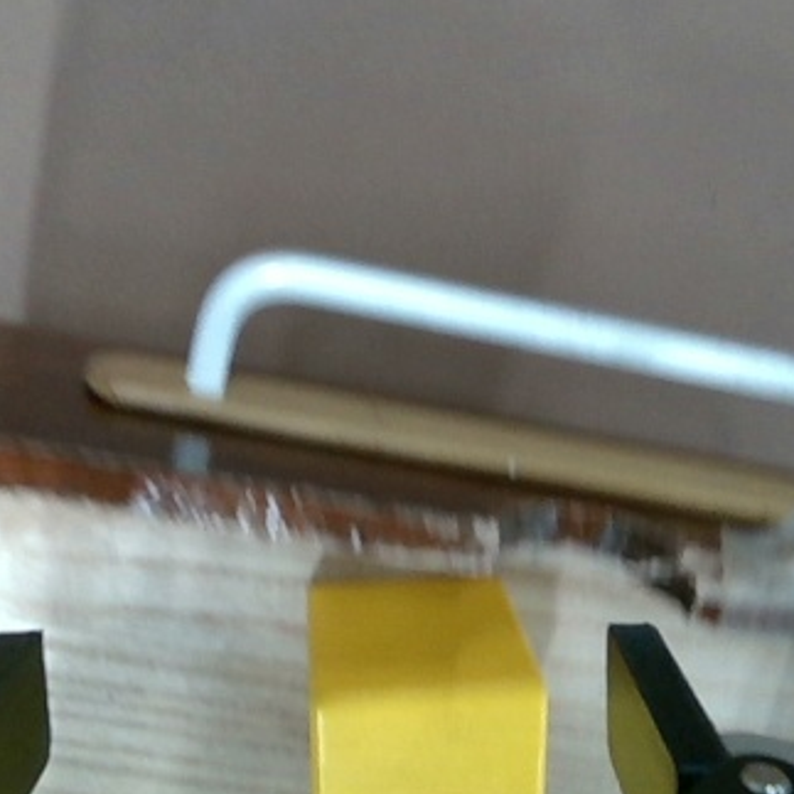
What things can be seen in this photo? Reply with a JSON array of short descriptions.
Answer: ["yellow block", "bent white rod", "tan strip", "dark brown surface with a worn edge", "pale wood-grain surface", "gripper fingers"]
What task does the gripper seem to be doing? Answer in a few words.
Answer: Reaching to grasp a yellow block
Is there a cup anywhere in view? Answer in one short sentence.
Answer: No, there is no cup in view.
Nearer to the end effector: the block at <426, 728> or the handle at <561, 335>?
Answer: the block
